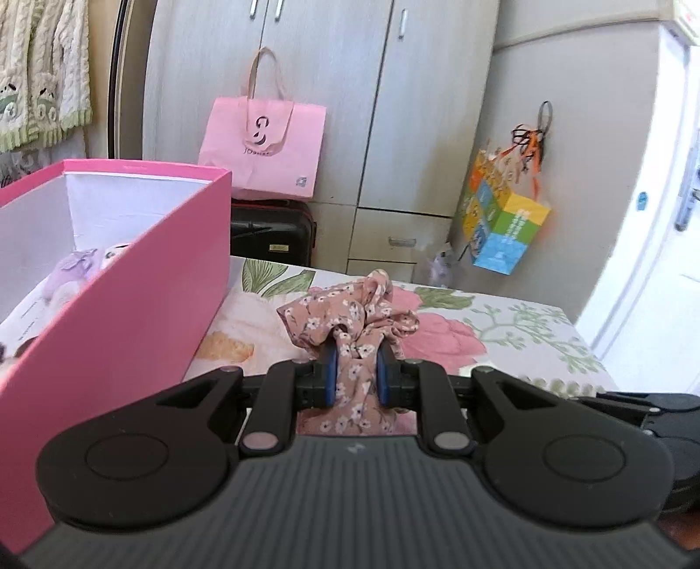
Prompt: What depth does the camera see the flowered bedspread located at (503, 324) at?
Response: 322 millimeters

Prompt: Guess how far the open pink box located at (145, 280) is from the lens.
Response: 132 millimeters

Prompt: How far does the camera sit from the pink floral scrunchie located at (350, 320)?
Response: 149 millimeters

